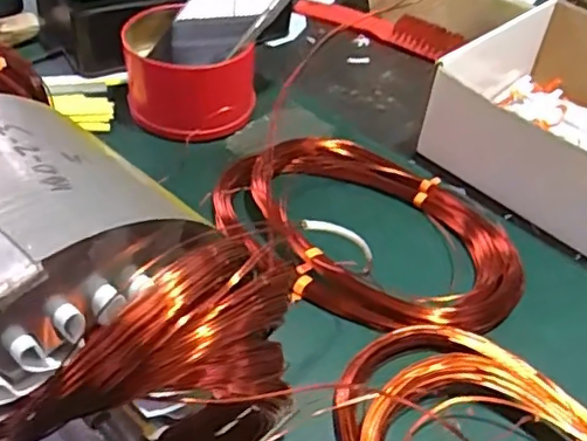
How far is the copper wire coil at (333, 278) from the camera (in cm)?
46.6
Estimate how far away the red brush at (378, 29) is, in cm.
67.6
